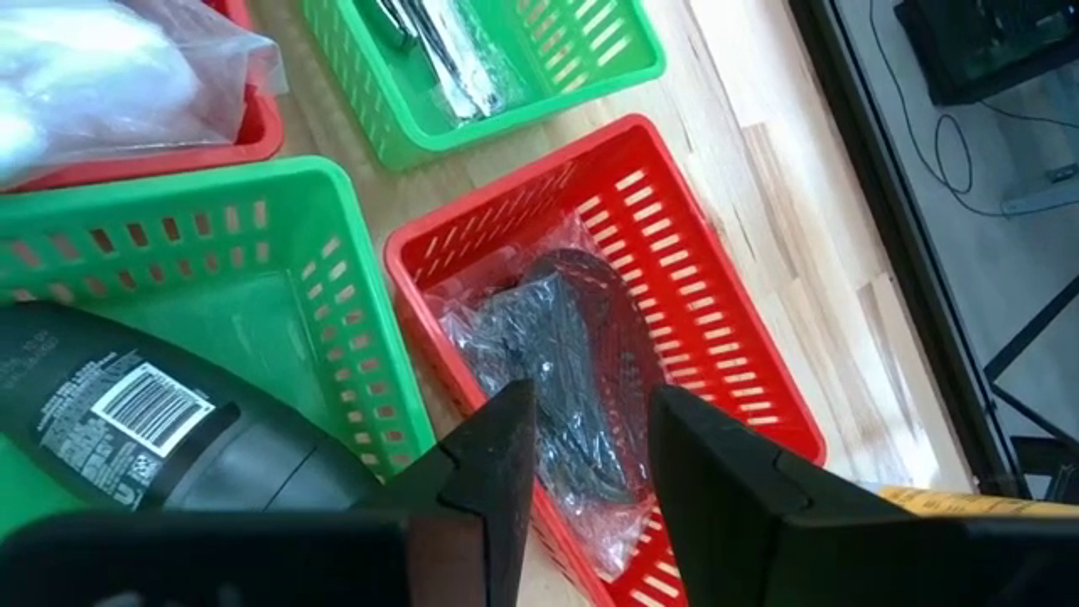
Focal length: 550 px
From where this photo was taken, how far away is the barcode (centimetres)?
=> 13.2 cm
gripper aperture needed for the barcode (centimetres)?
=> 2.1 cm
